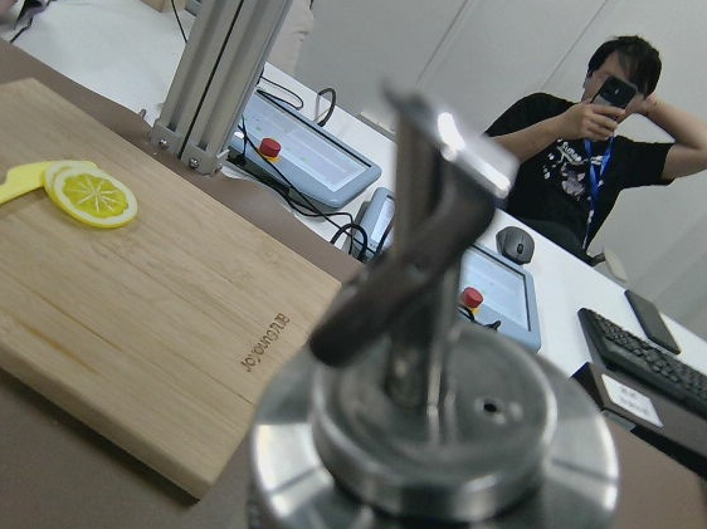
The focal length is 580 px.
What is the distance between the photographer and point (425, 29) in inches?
88.29

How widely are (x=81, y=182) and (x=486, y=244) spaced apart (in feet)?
2.562

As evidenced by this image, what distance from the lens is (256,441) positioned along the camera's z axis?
0.178 m

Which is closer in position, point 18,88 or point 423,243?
point 423,243

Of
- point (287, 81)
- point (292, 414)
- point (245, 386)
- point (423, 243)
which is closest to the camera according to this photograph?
point (423, 243)

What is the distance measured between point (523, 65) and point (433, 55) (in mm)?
347

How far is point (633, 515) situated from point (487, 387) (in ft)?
1.389

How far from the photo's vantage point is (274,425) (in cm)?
17.4

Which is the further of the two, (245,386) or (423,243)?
(245,386)

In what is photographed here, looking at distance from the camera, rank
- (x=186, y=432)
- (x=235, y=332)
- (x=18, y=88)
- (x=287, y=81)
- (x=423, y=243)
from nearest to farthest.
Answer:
(x=423, y=243), (x=186, y=432), (x=235, y=332), (x=18, y=88), (x=287, y=81)

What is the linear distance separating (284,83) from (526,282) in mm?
628

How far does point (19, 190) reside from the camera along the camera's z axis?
38.9 centimetres

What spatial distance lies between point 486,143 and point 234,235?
1.219 ft

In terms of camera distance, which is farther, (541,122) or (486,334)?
(541,122)

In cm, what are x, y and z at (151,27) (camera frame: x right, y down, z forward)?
(-37.3, -44.0, 107.5)

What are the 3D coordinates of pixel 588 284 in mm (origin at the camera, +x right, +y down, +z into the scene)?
(469, 40, 1171)

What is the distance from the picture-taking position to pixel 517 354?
0.181m

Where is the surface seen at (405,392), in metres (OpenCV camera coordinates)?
(0.014, 0.035, 0.160)

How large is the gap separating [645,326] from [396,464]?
112.9 centimetres

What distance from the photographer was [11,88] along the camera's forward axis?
19.05 inches

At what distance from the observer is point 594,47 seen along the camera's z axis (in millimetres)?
2155

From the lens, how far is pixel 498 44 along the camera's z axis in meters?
2.223

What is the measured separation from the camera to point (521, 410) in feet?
0.536
